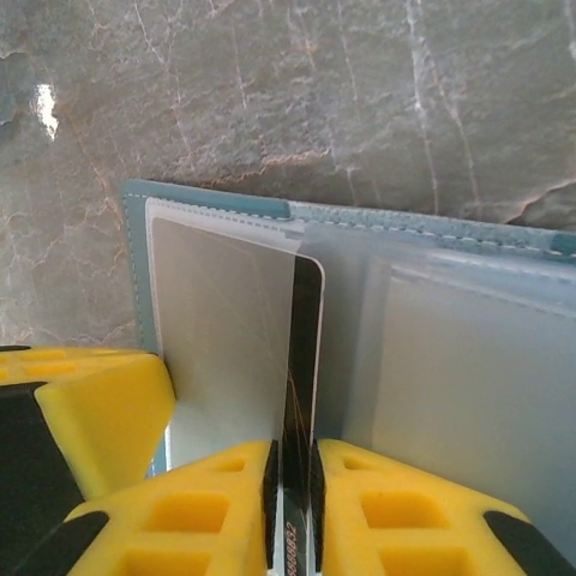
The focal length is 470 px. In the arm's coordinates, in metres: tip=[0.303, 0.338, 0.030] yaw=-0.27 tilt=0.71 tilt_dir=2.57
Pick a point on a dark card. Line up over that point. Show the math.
Dark card: at (306, 342)
Where the gripper would land: (307, 450)
Gap right in the picture ≈ -0.001 m
Gap up in the picture ≈ 0.023 m
Picture right, in the arm's axes = (cos(yaw), sin(yaw)) = (cos(-0.27), sin(-0.27)) = (0.964, -0.267)
Picture up, in the arm's axes = (-sin(yaw), cos(yaw)) = (0.267, 0.964)
Move = gap right × picture right + gap up × picture up = -0.001 × (0.964, -0.267) + 0.023 × (0.267, 0.964) = (0.005, 0.022) m
Goal = tip + move = (0.303, 0.338) + (0.005, 0.022) = (0.308, 0.360) m
Distance to move = √(0.005² + 0.022²) = 0.023 m
Lined up before the move (within 0.02 m)? 0.023 ≥ 0.02, so no
